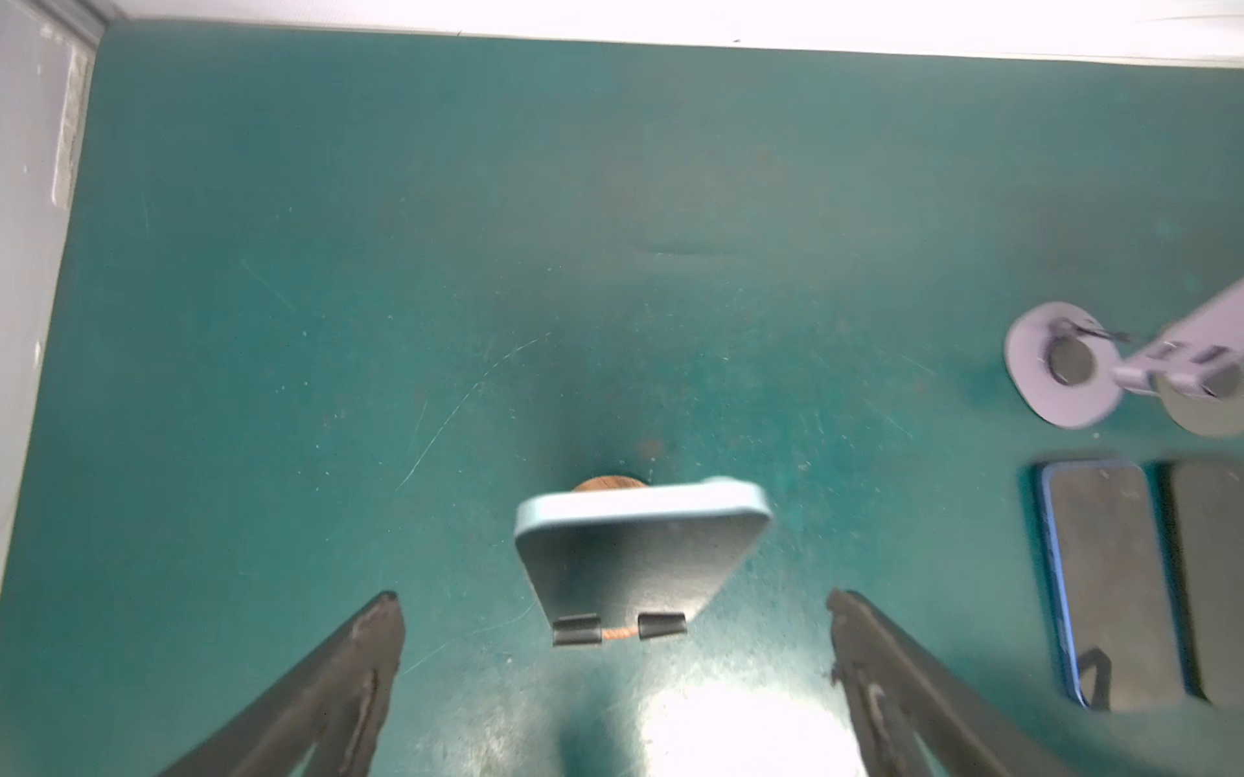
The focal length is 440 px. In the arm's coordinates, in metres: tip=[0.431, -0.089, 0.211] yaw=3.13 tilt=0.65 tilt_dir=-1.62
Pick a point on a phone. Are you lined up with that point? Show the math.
Phone: pixel (1108, 562)
Spot straight below the gripper: (604, 521)
Gap right in the picture ≈ 0.337 m
Gap up in the picture ≈ -0.029 m
Picture right, in the arm's axes = (cos(yaw), sin(yaw)) = (cos(3.13), sin(3.13)) = (-1.000, 0.012)
Picture up, in the arm's axes = (-sin(yaw), cos(yaw)) = (-0.012, -1.000)
Move = gap right × picture right + gap up × picture up = 0.337 × (-1.000, 0.012) + (-0.029) × (-0.012, -1.000) = (-0.337, 0.033) m
Target = tip + move = (0.431, -0.089) + (-0.337, 0.033) = (0.094, -0.056) m
Length of the move = √((-0.337)² + 0.033²) = 0.339 m
Lined up (within 0.02 m)? 0.339 ≥ 0.02, so no
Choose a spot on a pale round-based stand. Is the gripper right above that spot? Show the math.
Pale round-based stand: pixel (1069, 406)
Spot straight below the gripper: (604, 521)
Gap right in the picture ≈ 0.329 m
Gap up in the picture ≈ 0.069 m
Picture right, in the arm's axes = (cos(yaw), sin(yaw)) = (cos(3.13), sin(3.13)) = (-1.000, 0.012)
Picture up, in the arm's axes = (-sin(yaw), cos(yaw)) = (-0.012, -1.000)
Move = gap right × picture right + gap up × picture up = 0.329 × (-1.000, 0.012) + 0.069 × (-0.012, -1.000) = (-0.330, -0.065) m
Target = tip + move = (0.431, -0.089) + (-0.330, -0.065) = (0.101, -0.154) m
Length of the move = √((-0.330)² + (-0.065)²) = 0.336 m
Lined up (within 0.02 m)? 0.336 ≥ 0.02, so no
